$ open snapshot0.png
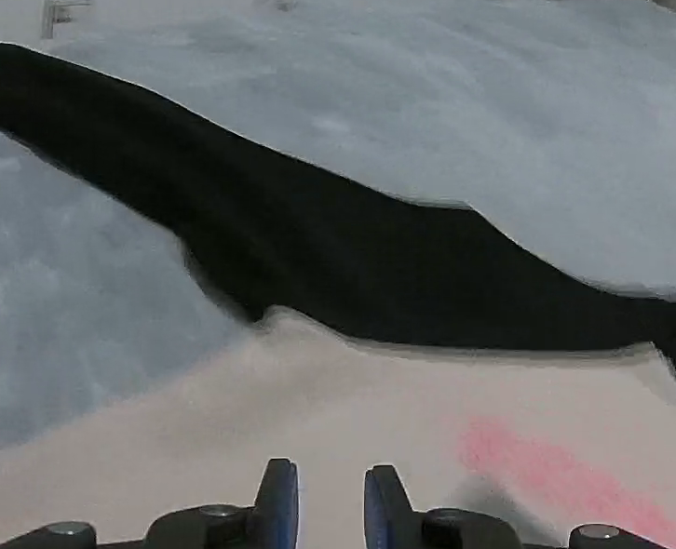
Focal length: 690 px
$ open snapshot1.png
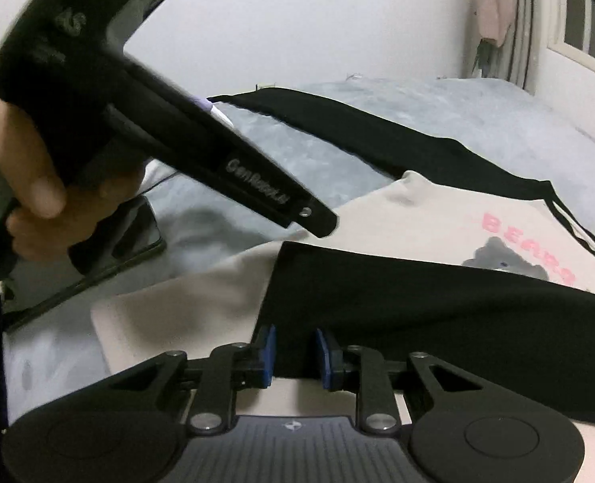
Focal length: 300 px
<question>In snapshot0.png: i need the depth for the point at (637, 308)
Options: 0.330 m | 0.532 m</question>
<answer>0.330 m</answer>
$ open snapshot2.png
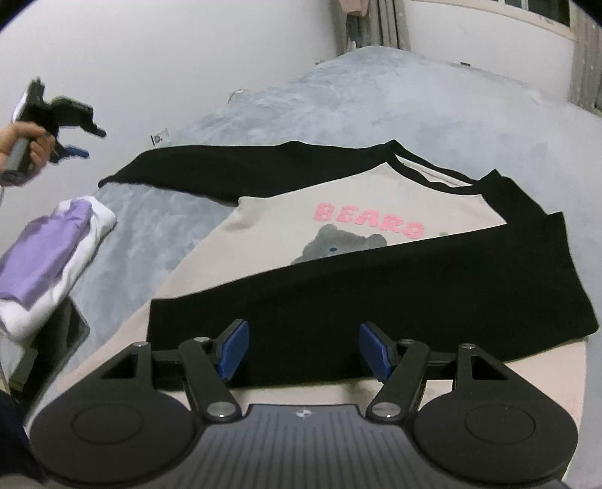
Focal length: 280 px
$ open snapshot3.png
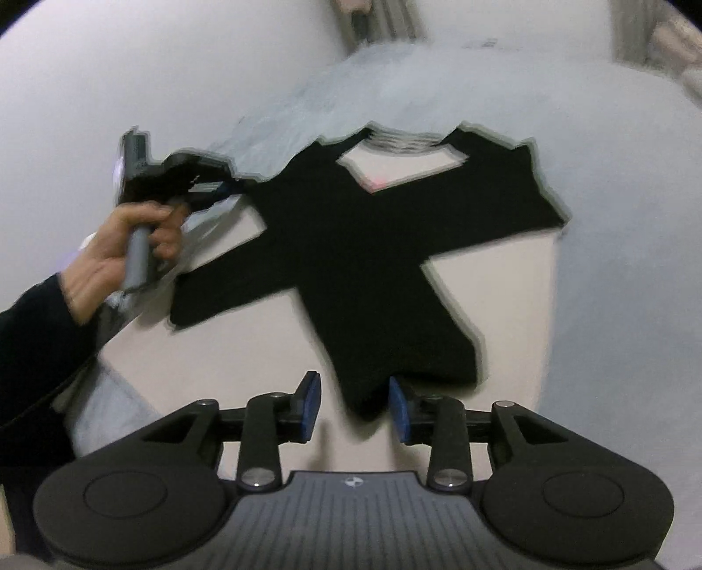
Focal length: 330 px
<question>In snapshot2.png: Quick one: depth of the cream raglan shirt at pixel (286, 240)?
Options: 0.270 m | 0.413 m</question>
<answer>0.270 m</answer>
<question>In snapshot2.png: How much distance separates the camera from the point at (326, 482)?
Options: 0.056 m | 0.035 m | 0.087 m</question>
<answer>0.035 m</answer>
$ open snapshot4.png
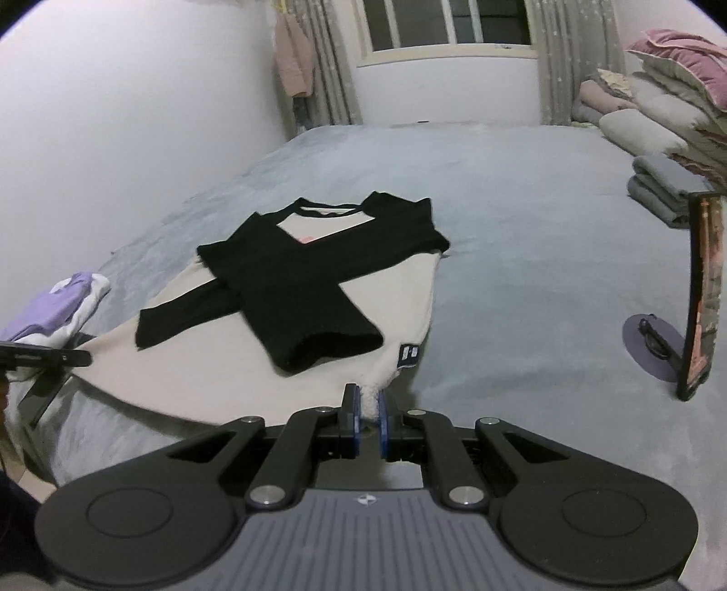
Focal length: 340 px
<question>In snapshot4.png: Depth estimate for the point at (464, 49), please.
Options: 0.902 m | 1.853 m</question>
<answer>1.853 m</answer>
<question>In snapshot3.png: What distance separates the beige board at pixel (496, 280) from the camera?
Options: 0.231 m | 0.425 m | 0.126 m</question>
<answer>0.231 m</answer>
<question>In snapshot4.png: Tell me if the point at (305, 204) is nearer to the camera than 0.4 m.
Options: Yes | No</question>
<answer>No</answer>
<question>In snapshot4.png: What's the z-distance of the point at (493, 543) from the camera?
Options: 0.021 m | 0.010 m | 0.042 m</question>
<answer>0.042 m</answer>
